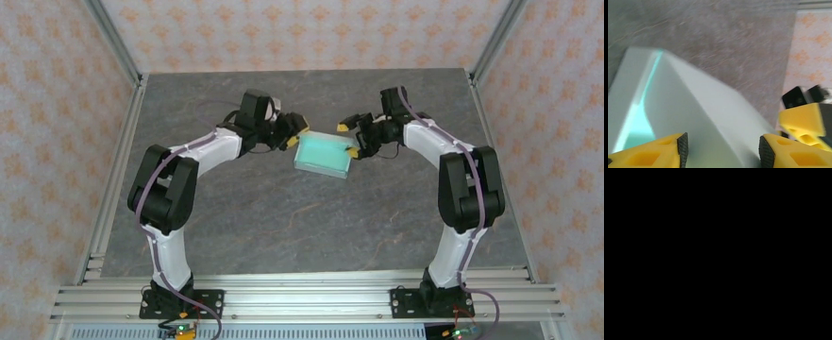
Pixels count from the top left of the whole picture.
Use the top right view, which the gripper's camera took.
How far is the box at (693, 104) from me, looking through this camera?
(a) 33 mm
(b) 108 mm
(c) 73 mm
(d) 49 mm
=> (b) 108 mm
Which is farther from the spot the photo was taken from, pixel (669, 79) or pixel (737, 24)?
(a) pixel (737, 24)
(b) pixel (669, 79)
=> (a) pixel (737, 24)
Could you tell me how far apart pixel (797, 89) and the box at (693, 104) really are?
(a) 198 mm
(b) 353 mm
=> (a) 198 mm
Find the distance between pixel (829, 51) and the camera.
(a) 1022 mm
(b) 596 mm
=> (b) 596 mm
In this picture, how far from the camera is pixel (620, 52)?
(a) 241 mm
(b) 145 mm
=> (b) 145 mm
For this image, determine the depth of pixel (750, 41).
(a) 338 mm
(b) 742 mm
(c) 1628 mm
=> (a) 338 mm
Who's farther from the camera here, pixel (797, 89) or pixel (730, 167)?
(a) pixel (730, 167)
(b) pixel (797, 89)
=> (b) pixel (797, 89)
How far from pixel (750, 41) is pixel (829, 51)?
(a) 593 mm
(b) 844 mm
(c) 1200 mm
(d) 417 mm
=> (d) 417 mm
